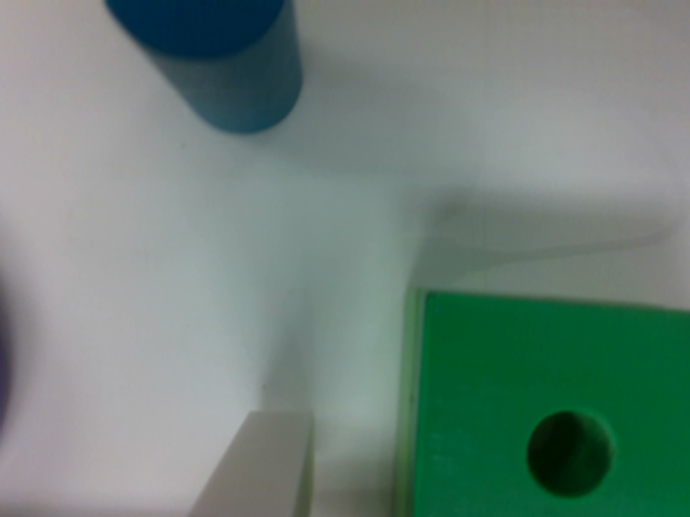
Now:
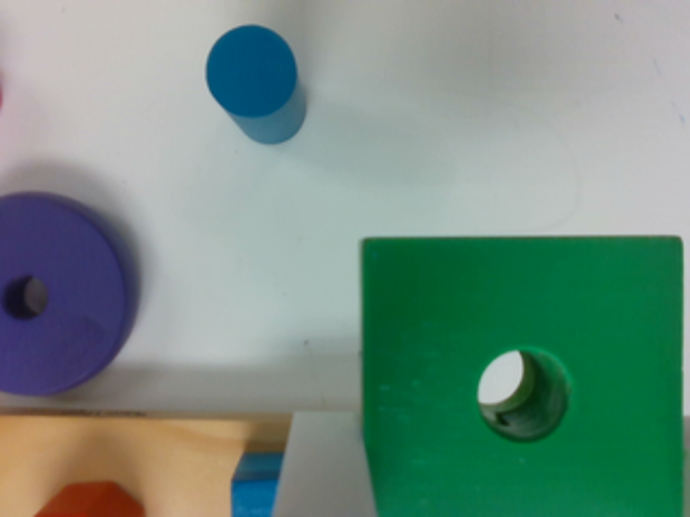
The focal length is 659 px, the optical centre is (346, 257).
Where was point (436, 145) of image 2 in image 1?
[521, 140]
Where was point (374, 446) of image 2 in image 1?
moved
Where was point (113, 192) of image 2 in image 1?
out of view
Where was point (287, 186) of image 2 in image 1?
[270, 206]
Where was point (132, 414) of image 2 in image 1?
out of view
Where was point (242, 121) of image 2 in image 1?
[180, 77]
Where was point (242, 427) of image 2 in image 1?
out of view
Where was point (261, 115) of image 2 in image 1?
[217, 57]
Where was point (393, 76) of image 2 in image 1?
[451, 24]
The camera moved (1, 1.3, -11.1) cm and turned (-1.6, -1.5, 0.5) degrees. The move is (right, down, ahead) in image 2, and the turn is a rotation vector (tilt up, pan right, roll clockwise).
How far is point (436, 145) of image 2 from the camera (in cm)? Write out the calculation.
Match in image 1: (521, 140)
Lens distortion: small
Corrected for the turn = (521, 140) rotated by (1.6, 1.5, -0.5) degrees = (539, 118)
Shift in x = 539 - 436 = 103 px
Pixels from centre = 539 - 346 = 193 px
Depth = (focal length · move right - pixels from centre · move ahead) / shift = (659 · 1 - 193 · (-11.1)) / 103 = (659 - (-2142.3)) / 103 = 2801.3 / 103 = 27.2 cm
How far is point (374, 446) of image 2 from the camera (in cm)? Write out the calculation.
Match in image 1: it moved, so can't triangulate
Depth ≈ 10.8 cm
